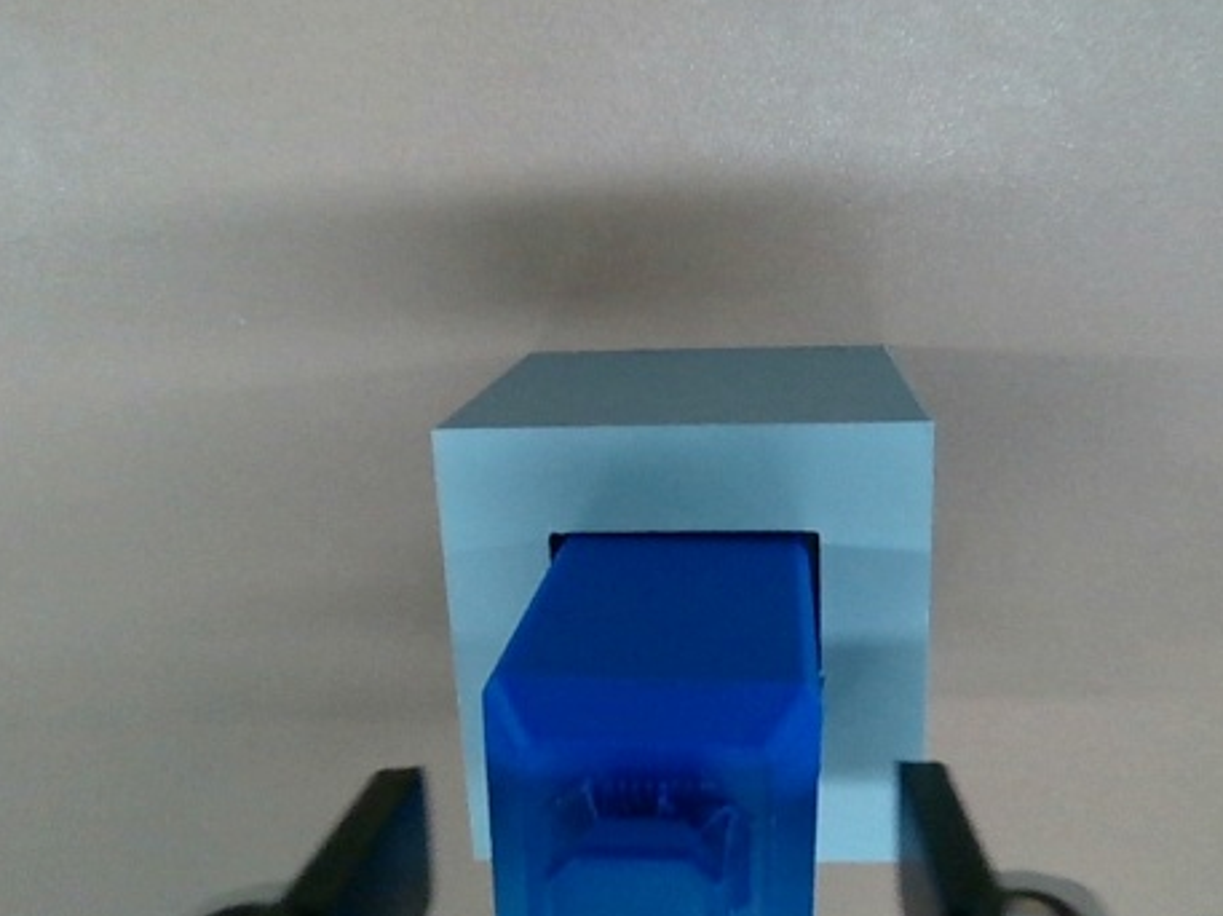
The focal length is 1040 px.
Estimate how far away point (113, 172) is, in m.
0.253
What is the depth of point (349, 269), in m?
0.257
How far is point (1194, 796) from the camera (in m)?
0.286
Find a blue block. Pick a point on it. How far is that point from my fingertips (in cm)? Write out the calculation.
Where the fingertips would meet: at (669, 777), depth ~ 15.5 cm
Blue block: at (654, 703), depth ~ 13.9 cm
Forward = object depth - fingertip depth = 13.9 - 15.5 = -1.6 cm
Right of the fingertips ~ -0.1 cm
Down from the fingertips ~ -1.6 cm
Total distance = sqrt(forward**2 + right**2 + down**2) = sqrt((-1.6)**2 + (-0.1)**2 + (-1.6)**2) = 2.3 cm
